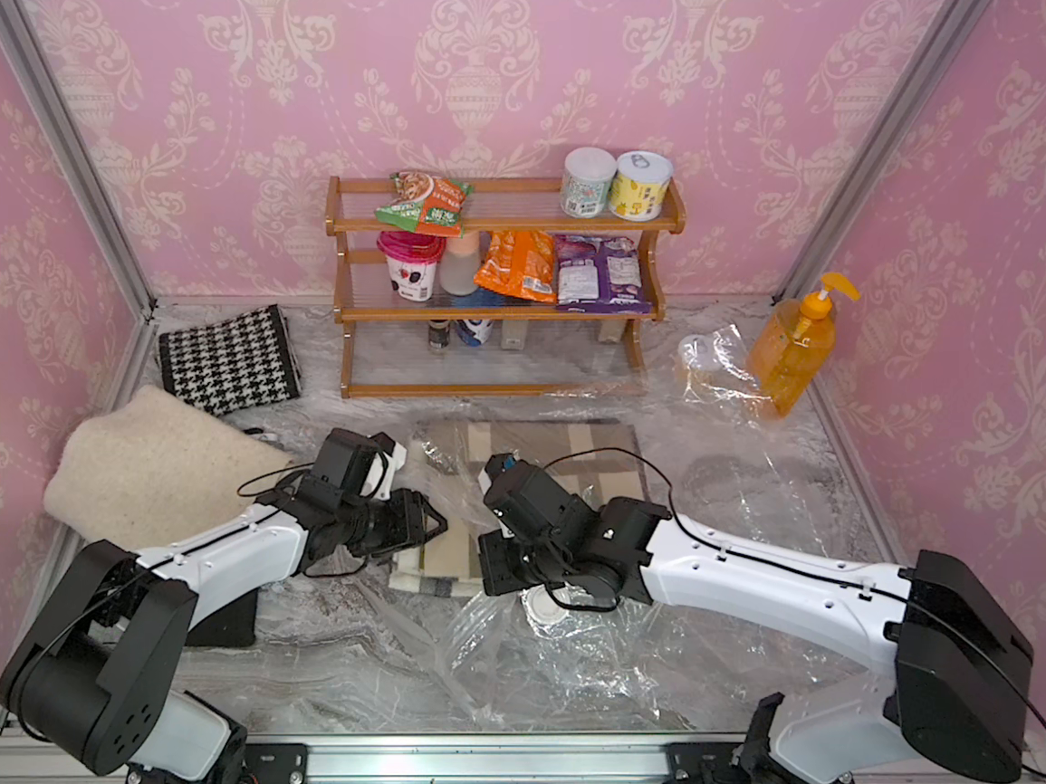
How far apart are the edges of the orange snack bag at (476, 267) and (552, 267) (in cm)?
12.3
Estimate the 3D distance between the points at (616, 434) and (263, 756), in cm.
61.1
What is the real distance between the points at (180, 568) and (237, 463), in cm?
46.3
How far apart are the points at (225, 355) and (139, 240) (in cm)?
27.1
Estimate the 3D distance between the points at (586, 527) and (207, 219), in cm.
82.2
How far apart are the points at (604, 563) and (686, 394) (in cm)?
55.6
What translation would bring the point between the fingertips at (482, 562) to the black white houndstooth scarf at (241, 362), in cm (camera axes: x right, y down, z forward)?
-36.8, -24.5, 26.4
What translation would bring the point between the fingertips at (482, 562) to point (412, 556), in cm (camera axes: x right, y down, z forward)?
-8.7, 1.0, 6.3
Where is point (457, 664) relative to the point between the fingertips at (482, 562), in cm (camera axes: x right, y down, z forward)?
-3.4, 7.9, -10.2
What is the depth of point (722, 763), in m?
0.755
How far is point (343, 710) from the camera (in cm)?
80.6
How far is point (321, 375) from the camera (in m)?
1.120
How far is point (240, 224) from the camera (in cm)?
113.7
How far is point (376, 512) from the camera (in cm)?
78.1
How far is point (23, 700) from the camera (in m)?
0.445
